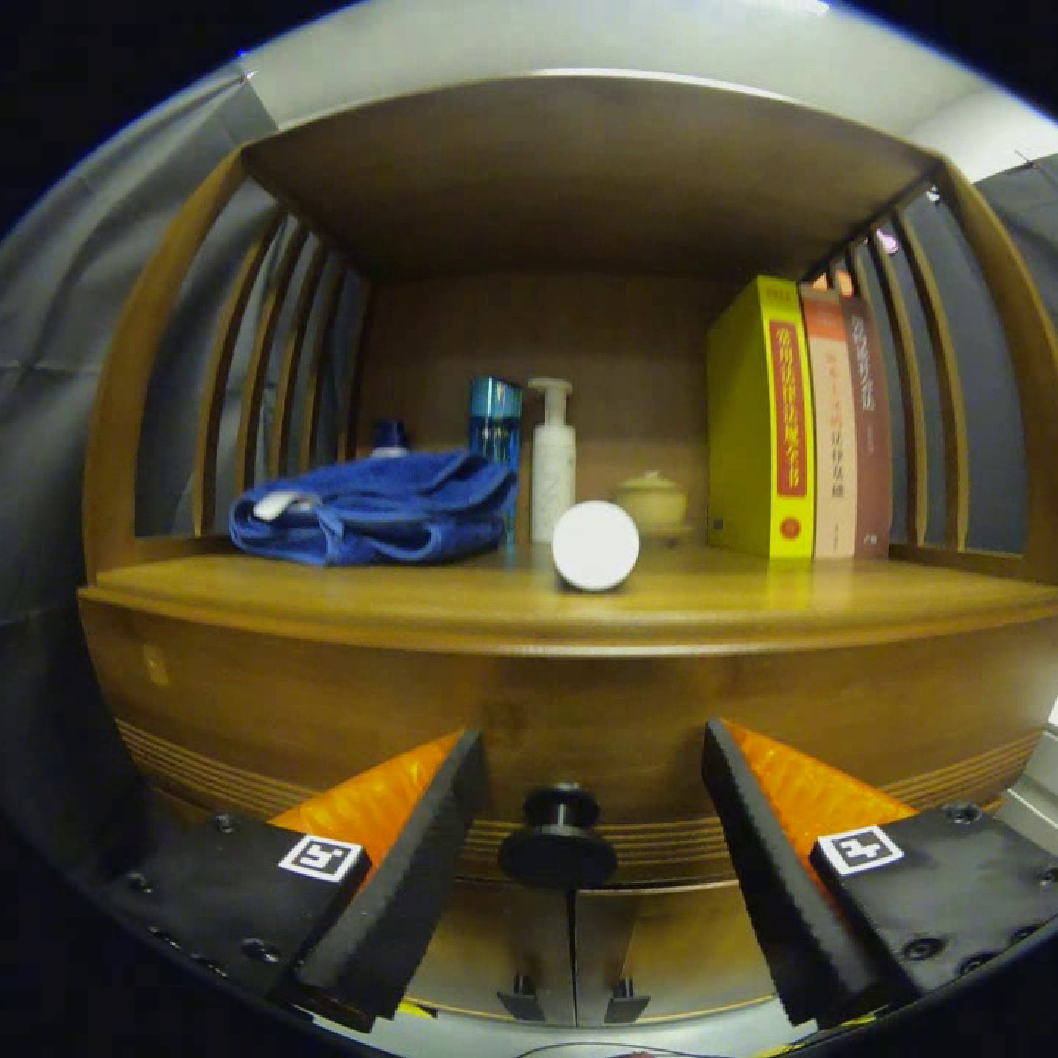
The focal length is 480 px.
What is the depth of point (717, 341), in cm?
44.7
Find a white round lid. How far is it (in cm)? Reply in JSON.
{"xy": [598, 538], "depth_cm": 20.2}
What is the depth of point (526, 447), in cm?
48.0
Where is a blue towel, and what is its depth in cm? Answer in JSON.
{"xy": [409, 509], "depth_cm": 26.3}
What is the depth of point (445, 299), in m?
0.470
